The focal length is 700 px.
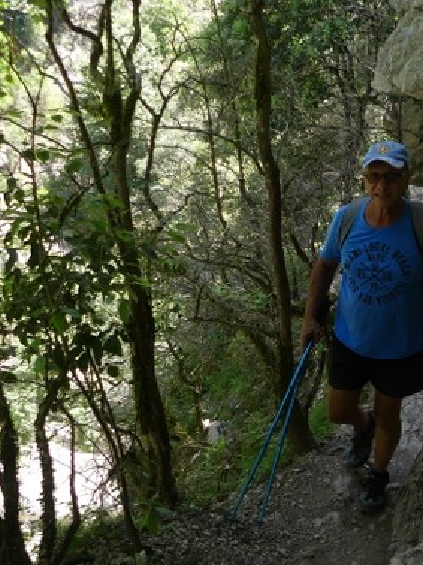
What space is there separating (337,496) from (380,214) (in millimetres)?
2071

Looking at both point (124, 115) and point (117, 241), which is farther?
point (124, 115)

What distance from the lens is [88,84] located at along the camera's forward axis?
535 cm

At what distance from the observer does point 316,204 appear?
8845 mm

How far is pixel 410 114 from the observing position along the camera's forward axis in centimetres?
1244

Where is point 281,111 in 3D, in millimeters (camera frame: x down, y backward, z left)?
(-2419, -10336, -1027)

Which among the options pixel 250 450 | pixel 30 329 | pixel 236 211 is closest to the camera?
pixel 30 329

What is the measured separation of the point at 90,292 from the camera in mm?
3385

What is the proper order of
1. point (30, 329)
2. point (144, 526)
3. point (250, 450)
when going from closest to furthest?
point (30, 329) < point (144, 526) < point (250, 450)

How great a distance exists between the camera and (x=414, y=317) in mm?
3822

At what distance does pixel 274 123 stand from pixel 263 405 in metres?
4.56

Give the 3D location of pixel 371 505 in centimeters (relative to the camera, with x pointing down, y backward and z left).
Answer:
(145, -439, -104)

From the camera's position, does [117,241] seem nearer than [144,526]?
Yes

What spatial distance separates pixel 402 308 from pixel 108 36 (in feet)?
7.07

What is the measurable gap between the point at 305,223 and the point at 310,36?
4.13 m

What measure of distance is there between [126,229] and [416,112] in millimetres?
9801

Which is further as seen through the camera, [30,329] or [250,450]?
[250,450]

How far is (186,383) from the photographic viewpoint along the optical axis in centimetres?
833

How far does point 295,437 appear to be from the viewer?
551cm

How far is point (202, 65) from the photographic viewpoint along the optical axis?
14308mm

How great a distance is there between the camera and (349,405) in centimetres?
435

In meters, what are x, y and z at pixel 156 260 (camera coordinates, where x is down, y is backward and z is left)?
(-0.10, -3.76, 0.28)

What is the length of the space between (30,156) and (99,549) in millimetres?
2275
